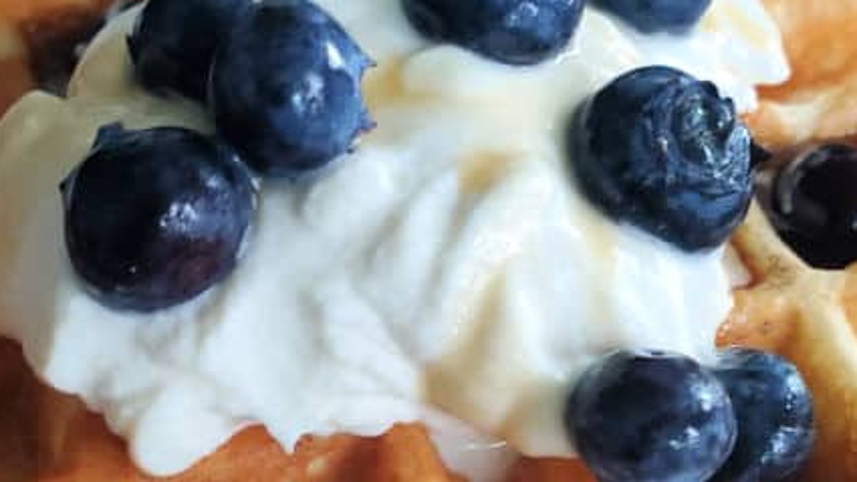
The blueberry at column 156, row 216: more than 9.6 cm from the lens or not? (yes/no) Yes.
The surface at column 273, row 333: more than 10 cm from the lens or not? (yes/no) Yes.
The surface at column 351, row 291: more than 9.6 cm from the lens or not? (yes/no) Yes.
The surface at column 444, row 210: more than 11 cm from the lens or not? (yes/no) Yes.
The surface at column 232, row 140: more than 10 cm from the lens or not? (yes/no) Yes.
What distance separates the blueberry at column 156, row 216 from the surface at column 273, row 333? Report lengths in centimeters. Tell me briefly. approx 1.5 cm
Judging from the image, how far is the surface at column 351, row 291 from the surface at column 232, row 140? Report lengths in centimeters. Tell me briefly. Approximately 1.6 cm.
